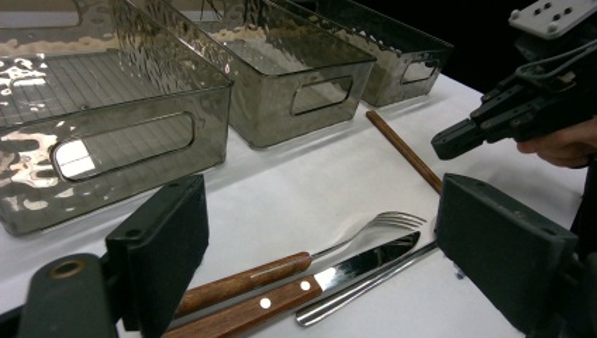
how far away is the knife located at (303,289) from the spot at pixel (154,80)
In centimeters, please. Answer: Roughly 27.8cm.
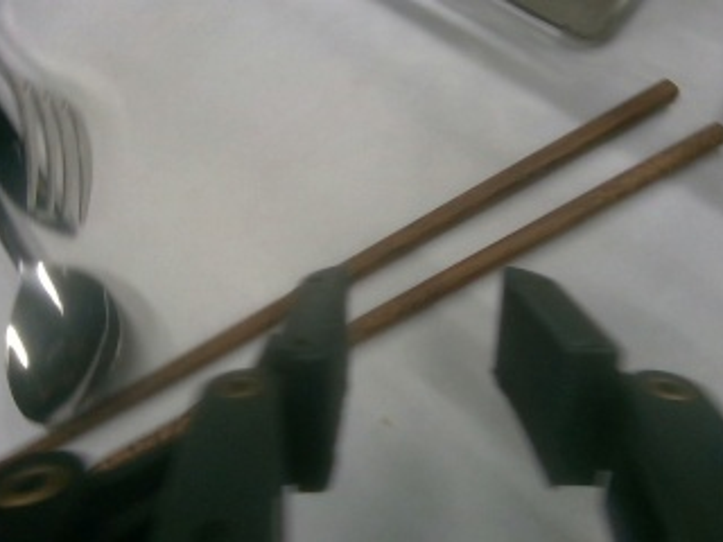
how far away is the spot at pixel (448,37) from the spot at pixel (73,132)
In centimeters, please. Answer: Roughly 12.9cm.
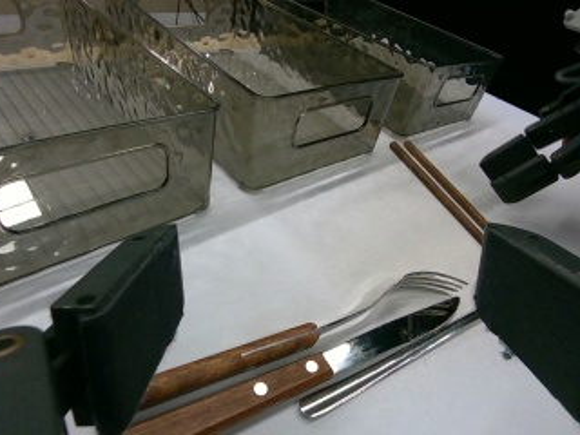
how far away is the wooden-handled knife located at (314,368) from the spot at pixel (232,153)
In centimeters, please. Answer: Roughly 16.4cm.
